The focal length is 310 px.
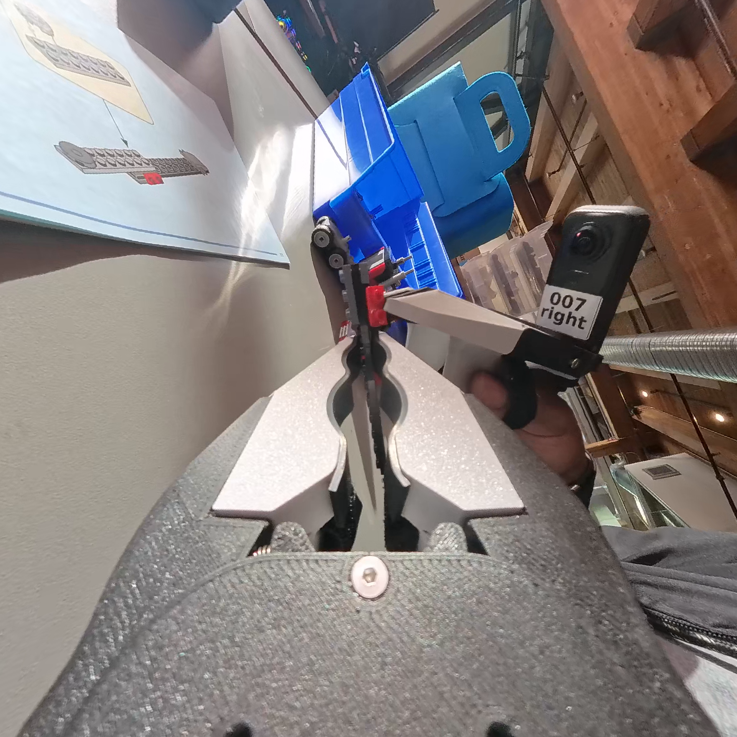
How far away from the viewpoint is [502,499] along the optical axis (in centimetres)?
6.6

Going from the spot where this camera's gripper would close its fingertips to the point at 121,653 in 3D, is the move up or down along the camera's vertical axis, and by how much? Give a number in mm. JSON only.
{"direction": "down", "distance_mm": 55}

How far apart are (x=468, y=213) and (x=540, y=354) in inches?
24.20

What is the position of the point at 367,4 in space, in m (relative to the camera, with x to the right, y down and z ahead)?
(-0.010, -3.717, 3.153)

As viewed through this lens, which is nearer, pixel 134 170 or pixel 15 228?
pixel 15 228

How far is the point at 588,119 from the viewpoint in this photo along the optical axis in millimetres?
4186

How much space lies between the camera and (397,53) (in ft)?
12.71

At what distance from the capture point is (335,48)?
2.71 m

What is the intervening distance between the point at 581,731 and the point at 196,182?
0.24 m

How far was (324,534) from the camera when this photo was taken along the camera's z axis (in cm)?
16.2

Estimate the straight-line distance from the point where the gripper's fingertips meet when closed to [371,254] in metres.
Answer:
0.22

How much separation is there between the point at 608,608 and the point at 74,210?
0.18 metres

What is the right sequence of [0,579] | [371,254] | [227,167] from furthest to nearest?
[371,254] > [227,167] > [0,579]

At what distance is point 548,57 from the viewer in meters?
4.49

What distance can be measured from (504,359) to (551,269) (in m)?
0.10

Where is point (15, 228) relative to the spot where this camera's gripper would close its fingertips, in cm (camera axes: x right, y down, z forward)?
(-10.8, -2.6, -5.8)

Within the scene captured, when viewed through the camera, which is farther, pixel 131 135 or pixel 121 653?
pixel 131 135

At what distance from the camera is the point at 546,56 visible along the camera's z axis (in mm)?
4488

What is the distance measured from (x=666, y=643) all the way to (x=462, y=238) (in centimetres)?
71.5

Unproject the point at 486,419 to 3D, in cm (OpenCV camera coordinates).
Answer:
(3.3, 1.4, 8.7)

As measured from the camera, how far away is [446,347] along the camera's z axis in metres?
0.18

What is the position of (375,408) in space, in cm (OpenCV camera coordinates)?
(0.3, 1.7, 13.3)

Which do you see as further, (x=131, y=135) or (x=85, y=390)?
(x=131, y=135)

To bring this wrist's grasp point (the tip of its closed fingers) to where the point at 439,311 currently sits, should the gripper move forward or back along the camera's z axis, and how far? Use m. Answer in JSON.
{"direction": "back", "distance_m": 0.022}

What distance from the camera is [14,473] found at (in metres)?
0.08

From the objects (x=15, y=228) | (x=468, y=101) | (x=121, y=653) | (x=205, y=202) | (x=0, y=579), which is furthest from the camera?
(x=468, y=101)

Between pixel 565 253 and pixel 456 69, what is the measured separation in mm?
680
